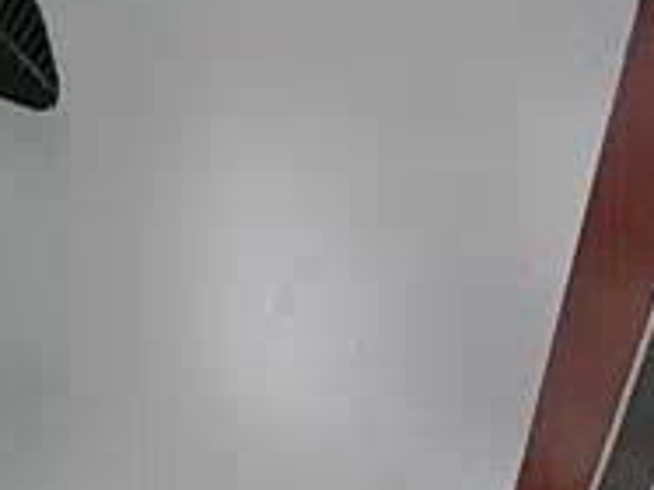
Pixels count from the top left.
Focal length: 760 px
**Length of the straight line joining the point at 428,50 and the point at 309,229? Measure in inches. Number only.**
3.9

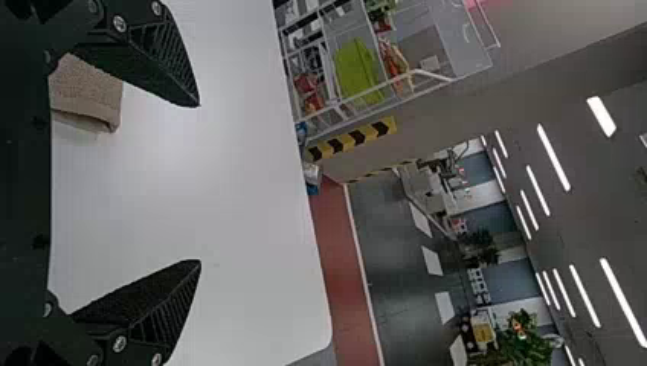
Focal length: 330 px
**Length of the straight line joining the point at 470,296 and the point at 597,63? Measure in inches. Number only.**
389.5

